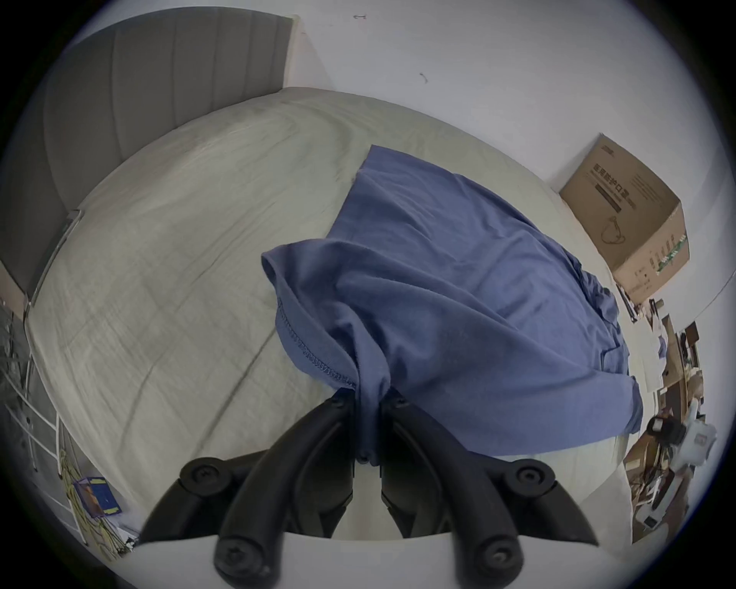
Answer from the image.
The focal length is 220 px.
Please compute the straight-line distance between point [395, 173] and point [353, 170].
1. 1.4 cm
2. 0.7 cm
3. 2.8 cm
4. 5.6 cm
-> 4
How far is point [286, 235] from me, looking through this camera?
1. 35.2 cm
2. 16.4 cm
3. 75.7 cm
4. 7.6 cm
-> 2
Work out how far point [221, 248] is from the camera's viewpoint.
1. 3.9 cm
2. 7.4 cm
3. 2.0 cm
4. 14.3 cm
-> 4
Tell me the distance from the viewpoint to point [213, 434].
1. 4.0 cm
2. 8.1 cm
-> 2
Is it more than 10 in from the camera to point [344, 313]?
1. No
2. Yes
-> 1
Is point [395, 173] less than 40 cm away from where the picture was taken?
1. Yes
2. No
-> 1
